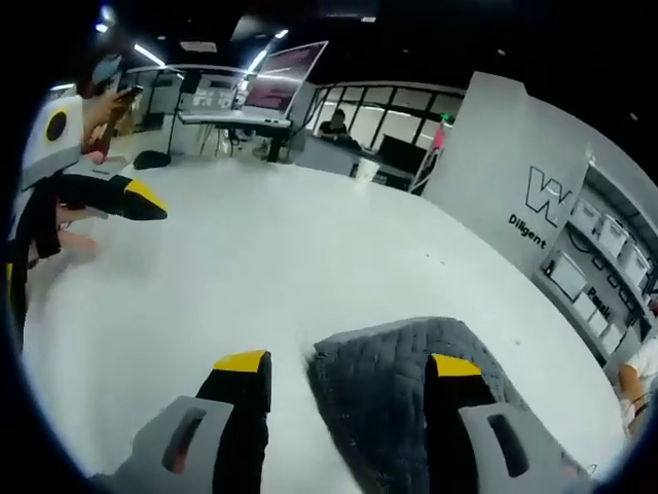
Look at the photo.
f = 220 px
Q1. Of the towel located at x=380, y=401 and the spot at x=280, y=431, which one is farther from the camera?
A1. The towel located at x=380, y=401 sits farther back.

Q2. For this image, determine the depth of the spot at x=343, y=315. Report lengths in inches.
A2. Estimated at 7.7 inches.

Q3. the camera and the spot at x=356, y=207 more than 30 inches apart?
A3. no

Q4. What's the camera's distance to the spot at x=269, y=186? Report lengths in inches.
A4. About 16.1 inches from the camera.

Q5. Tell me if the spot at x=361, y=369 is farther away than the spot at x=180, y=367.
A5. yes

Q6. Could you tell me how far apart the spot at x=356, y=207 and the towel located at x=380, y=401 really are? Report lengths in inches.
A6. I'd say 16.2 inches.

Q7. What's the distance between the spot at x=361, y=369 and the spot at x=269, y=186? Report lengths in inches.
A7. About 15.1 inches apart.

